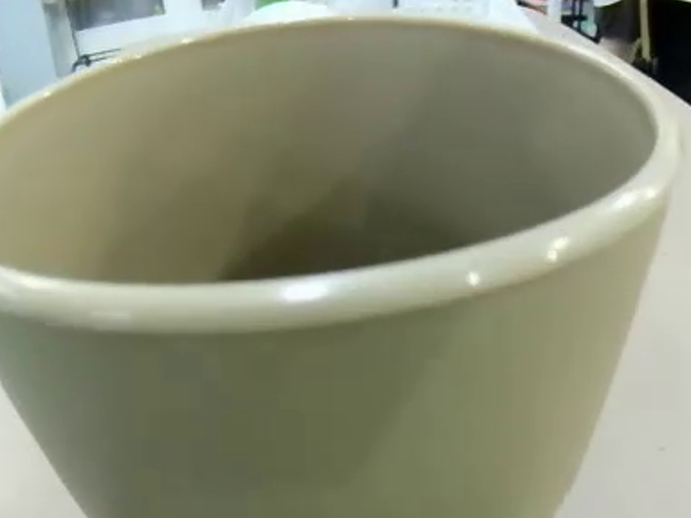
[request] Distance from camera to pixel column 639, row 51: does it exceed 1 meter?
[reply] Yes
[request] How far is pixel column 31, row 497 from me, looking through this camera? A rough figure will do.
[reply] 0.2 meters
[request] the depth at pixel column 78, row 60? A rough figure will do.
[reply] 3.9 meters
[request] In terms of depth, which comes first from the camera: pixel column 527, row 0 or pixel column 679, row 80?
[reply] Pixel column 679, row 80
